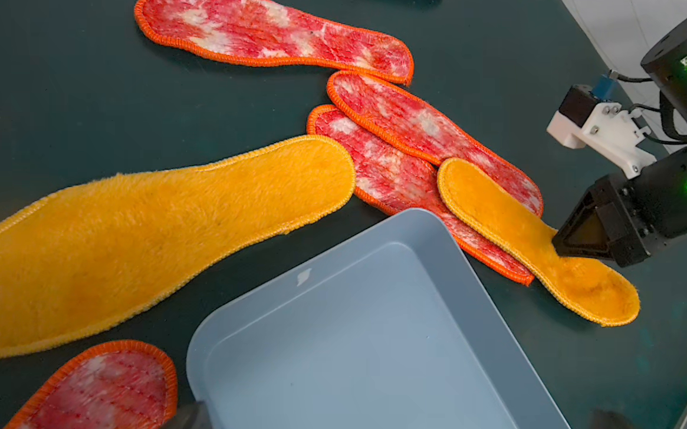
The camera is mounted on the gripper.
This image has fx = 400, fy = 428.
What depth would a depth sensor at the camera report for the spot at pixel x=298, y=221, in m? About 0.287 m.
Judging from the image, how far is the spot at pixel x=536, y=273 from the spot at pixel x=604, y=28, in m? About 0.498 m.
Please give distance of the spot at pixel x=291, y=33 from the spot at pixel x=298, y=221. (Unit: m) About 0.167 m.
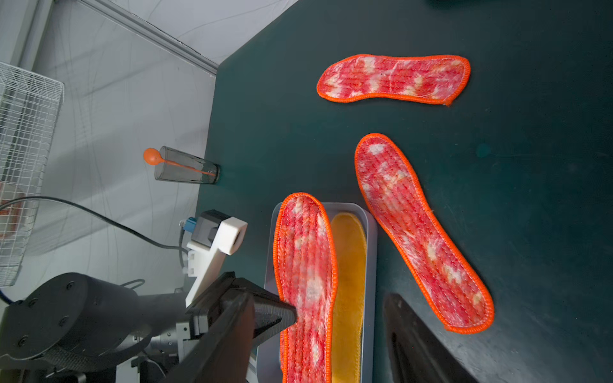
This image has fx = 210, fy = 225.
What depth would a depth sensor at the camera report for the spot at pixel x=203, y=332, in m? About 0.196 m.
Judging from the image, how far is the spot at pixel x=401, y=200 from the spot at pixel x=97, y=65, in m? About 0.807 m.
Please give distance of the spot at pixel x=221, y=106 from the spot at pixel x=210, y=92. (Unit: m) About 0.124 m.
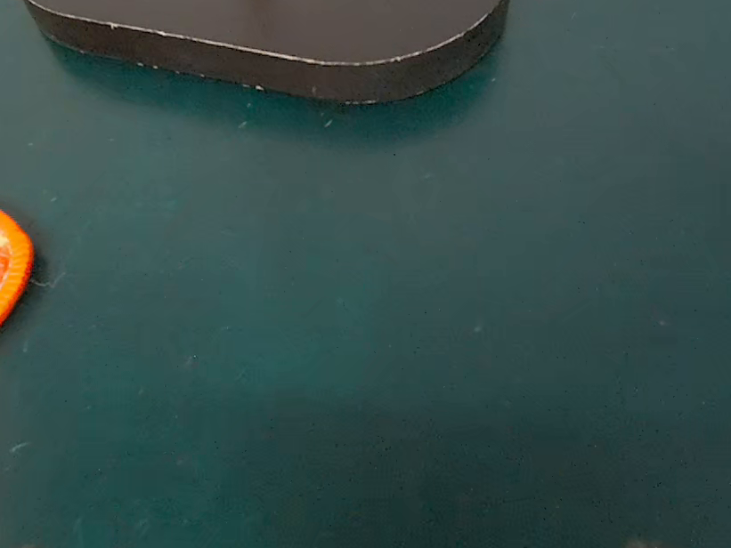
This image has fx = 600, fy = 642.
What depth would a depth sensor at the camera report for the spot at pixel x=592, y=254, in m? About 0.194 m.
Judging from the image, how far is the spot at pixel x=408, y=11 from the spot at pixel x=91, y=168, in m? About 0.132 m.
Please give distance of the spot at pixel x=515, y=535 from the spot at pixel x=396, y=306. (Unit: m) About 0.066 m.
